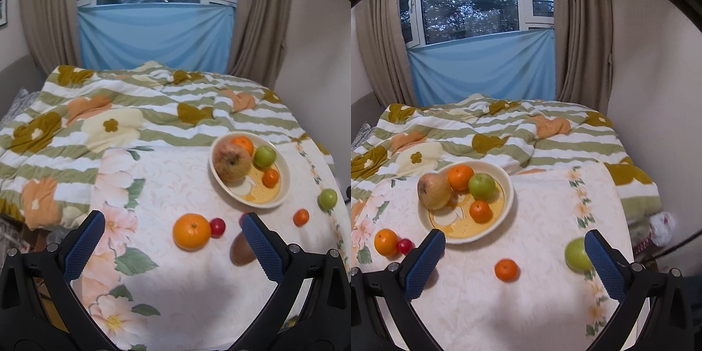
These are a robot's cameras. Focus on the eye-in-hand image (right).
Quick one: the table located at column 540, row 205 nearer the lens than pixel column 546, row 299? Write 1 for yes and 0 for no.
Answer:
0
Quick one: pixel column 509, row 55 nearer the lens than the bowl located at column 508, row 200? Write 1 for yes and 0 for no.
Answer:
0
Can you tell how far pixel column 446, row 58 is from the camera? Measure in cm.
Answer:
106 centimeters.
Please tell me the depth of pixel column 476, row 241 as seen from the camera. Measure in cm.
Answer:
26 centimeters.
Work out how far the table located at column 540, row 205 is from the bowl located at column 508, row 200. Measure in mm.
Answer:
68 millimeters.
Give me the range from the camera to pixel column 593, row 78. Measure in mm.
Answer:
1106 millimeters.
